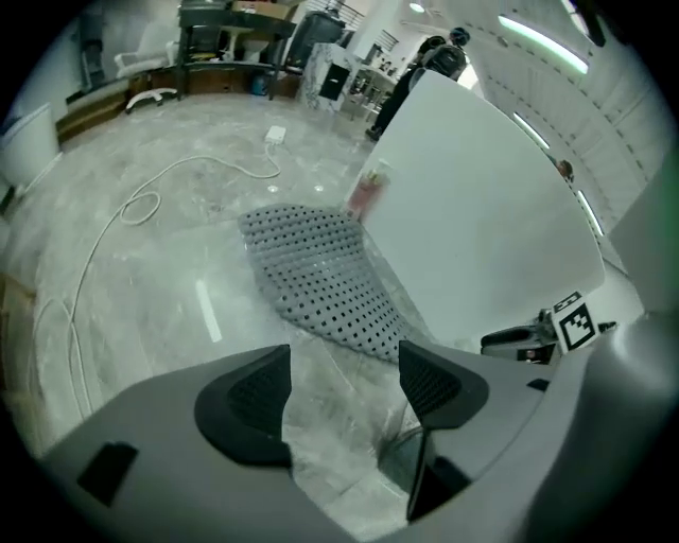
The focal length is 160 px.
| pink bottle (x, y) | <365, 195> |
